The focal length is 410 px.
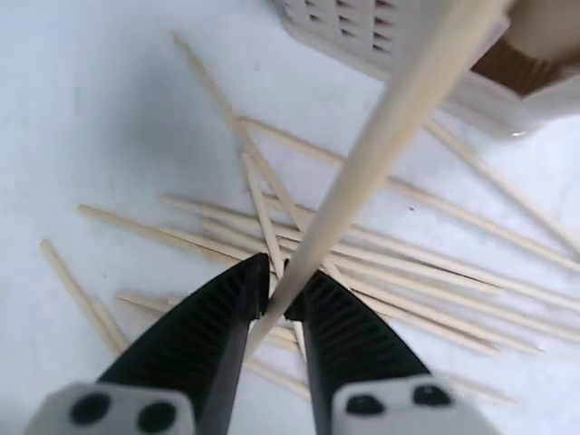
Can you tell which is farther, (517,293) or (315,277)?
(517,293)

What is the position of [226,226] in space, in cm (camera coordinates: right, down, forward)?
(-4.3, 0.5, 23.9)

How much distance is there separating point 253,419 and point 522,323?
0.161 m

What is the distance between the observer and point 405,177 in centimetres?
22.0

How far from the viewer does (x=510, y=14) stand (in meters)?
0.115

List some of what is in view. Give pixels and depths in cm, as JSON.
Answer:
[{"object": "basket", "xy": [362, 27], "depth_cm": 17.2}, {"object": "loose chopsticks", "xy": [362, 264], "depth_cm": 22.8}, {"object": "white tabletop", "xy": [82, 109], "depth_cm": 24.7}]

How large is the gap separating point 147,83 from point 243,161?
7.3 centimetres

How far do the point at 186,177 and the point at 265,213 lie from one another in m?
0.052

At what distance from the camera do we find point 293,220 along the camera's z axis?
23.3 cm

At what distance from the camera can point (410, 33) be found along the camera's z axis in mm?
150

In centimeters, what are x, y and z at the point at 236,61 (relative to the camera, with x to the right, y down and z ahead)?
(-3.5, -8.8, 23.0)

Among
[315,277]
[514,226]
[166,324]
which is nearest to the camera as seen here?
[166,324]

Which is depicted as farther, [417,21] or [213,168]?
[213,168]

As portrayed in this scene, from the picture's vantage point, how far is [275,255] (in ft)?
0.768

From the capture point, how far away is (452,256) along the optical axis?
220mm

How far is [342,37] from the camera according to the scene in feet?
0.661

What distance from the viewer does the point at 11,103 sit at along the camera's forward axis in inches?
10.04

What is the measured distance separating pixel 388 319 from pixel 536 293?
7.7cm
